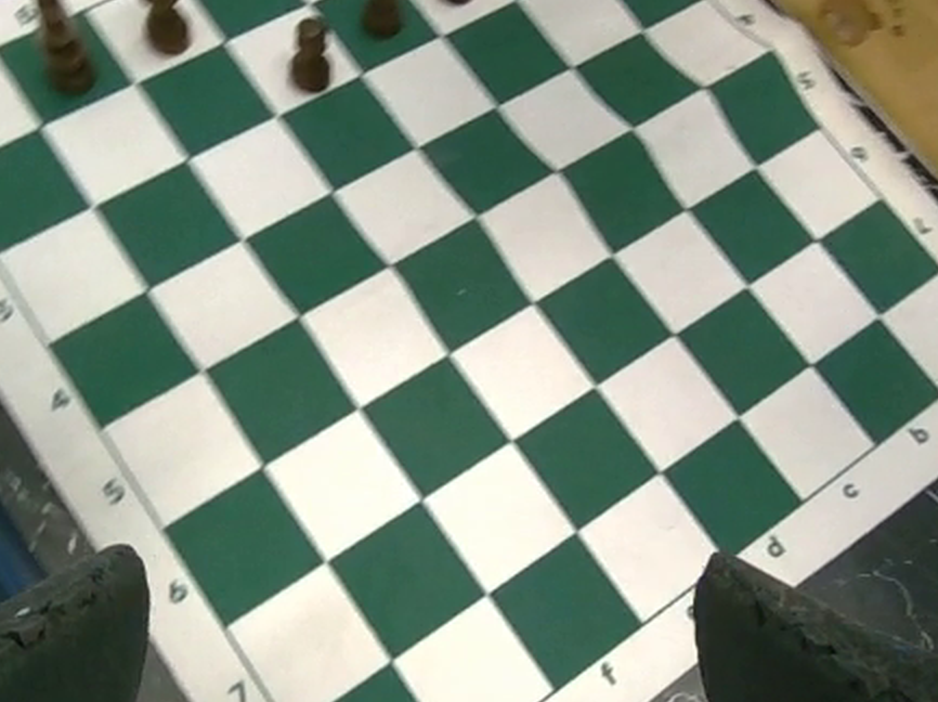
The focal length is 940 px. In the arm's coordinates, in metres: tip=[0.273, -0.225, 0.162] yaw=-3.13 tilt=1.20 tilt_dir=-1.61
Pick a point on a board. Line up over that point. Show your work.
Board: at (486, 330)
Spot straight below the gripper: (354, 666)
Error right in the image ≈ 0.041 m
Error up in the image ≈ 0.115 m
Image right, in the arm's axes = (cos(yaw), sin(yaw)) = (cos(-3.13), sin(-3.13)) = (-1.000, -0.012)
Image up, in the arm's axes = (-sin(yaw), cos(yaw)) = (0.012, -1.000)
Move = error right × image right + error up × image up = 0.041 × (-1.000, -0.012) + 0.115 × (0.012, -1.000) = (-0.040, -0.115) m
New position = tip + move = (0.273, -0.225) + (-0.040, -0.115) = (0.233, -0.340) m
Distance to move = √((-0.040)² + (-0.115)²) = 0.122 m
Lined up already (within 0.02 m)? 0.122 ≥ 0.02, so no
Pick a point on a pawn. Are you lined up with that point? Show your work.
Pawn: at (313, 37)
Spot straight below the gripper: (354, 666)
Error right in the image ≈ -0.024 m
Error up in the image ≈ 0.209 m
Image right, in the arm's axes = (cos(yaw), sin(yaw)) = (cos(-3.13), sin(-3.13)) = (-1.000, -0.012)
Image up, in the arm's axes = (-sin(yaw), cos(yaw)) = (0.012, -1.000)
Move = error right × image right + error up × image up = -0.024 × (-1.000, -0.012) + 0.209 × (0.012, -1.000) = (0.027, -0.209) m
New position = tip + move = (0.273, -0.225) + (0.027, -0.209) = (0.300, -0.434) m
Distance to move = √(0.027² + (-0.209)²) = 0.211 m
Lined up (within 0.02 m)? 0.211 ≥ 0.02, so no
